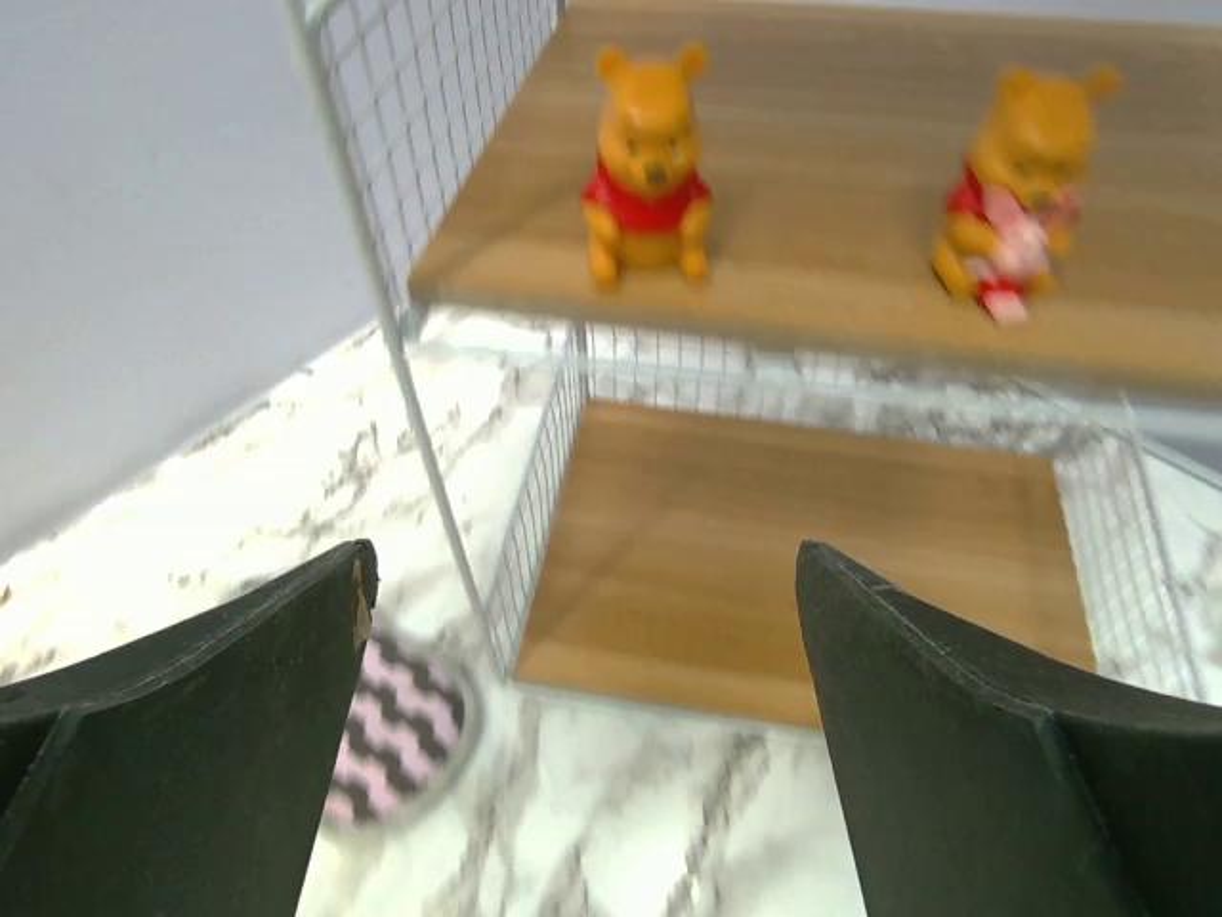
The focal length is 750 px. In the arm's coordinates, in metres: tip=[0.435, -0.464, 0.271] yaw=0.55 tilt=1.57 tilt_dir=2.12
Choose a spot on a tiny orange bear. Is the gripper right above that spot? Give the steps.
Tiny orange bear: pixel (646, 201)
Spot straight below the gripper: (608, 852)
Gap right in the picture ≈ 0.014 m
Gap up in the picture ≈ 0.078 m
Picture right, in the arm's axes = (cos(yaw), sin(yaw)) = (cos(0.55), sin(0.55)) = (0.853, 0.523)
Picture up, in the arm's axes = (-sin(yaw), cos(yaw)) = (-0.523, 0.853)
Move = gap right · picture right + gap up · picture up = 0.014 · (0.853, 0.523) + 0.078 · (-0.523, 0.853) = (-0.029, 0.074) m
Target = tip + move = (0.435, -0.464) + (-0.029, 0.074) = (0.406, -0.390) m
Distance to move = √((-0.029)² + 0.074²) = 0.079 m
Lined up (within 0.02 m)? 0.079 ≥ 0.02, so no
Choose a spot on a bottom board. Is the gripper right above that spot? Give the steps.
Bottom board: pixel (663, 597)
Spot straight below the gripper: (608, 852)
Gap right in the picture ≈ 0.029 m
Gap up in the picture ≈ 0.122 m
Picture right, in the arm's axes = (cos(yaw), sin(yaw)) = (cos(0.55), sin(0.55)) = (0.853, 0.523)
Picture up, in the arm's axes = (-sin(yaw), cos(yaw)) = (-0.523, 0.853)
Move = gap right · picture right + gap up · picture up = 0.029 · (0.853, 0.523) + 0.122 · (-0.523, 0.853) = (-0.039, 0.119) m
Target = tip + move = (0.435, -0.464) + (-0.039, 0.119) = (0.396, -0.345) m
Distance to move = √((-0.039)² + 0.119²) = 0.125 m
Lined up (within 0.02 m)? 0.125 ≥ 0.02, so no
